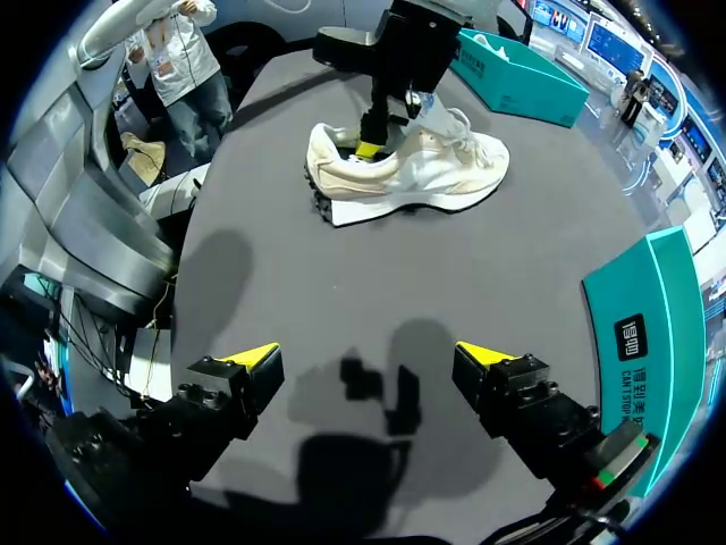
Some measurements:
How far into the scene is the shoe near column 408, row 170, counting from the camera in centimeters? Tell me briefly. I'd say 24cm.
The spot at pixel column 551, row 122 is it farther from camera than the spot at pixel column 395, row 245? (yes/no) Yes.
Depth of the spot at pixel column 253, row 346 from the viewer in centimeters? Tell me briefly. Somewhere near 25cm.
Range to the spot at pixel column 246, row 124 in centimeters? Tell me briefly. Roughly 43cm from the viewpoint.
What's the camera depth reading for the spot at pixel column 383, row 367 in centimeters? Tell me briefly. Somewhere near 23cm.
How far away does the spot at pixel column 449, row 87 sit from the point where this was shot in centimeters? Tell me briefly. The depth is 46cm.
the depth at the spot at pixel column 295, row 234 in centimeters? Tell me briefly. Somewhere near 30cm.
